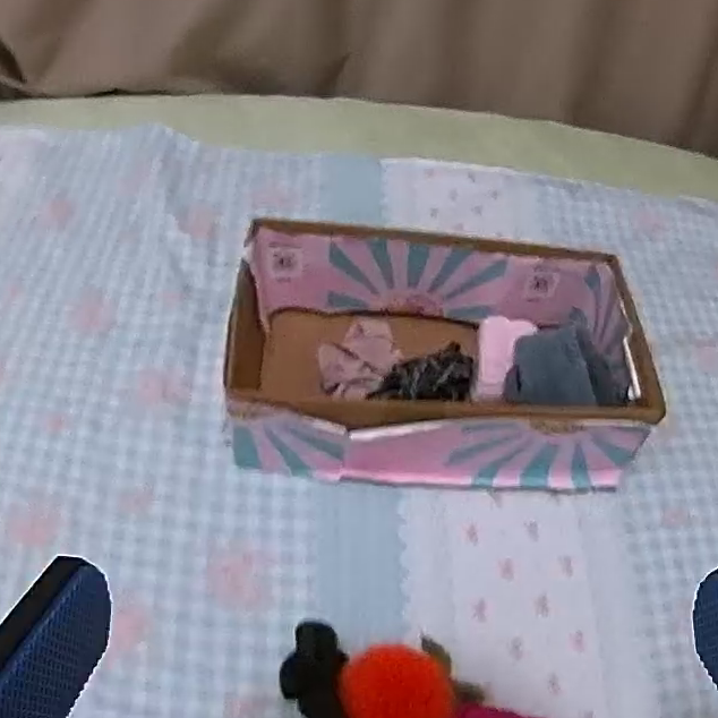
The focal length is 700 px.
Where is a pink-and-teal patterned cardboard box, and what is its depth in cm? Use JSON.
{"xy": [325, 270], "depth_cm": 58.7}
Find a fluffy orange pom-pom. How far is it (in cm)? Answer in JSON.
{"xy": [394, 690], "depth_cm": 39.1}
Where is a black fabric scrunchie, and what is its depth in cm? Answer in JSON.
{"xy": [313, 668], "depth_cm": 40.2}
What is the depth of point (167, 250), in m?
0.646
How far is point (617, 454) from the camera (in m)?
0.530
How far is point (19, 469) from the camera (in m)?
0.492
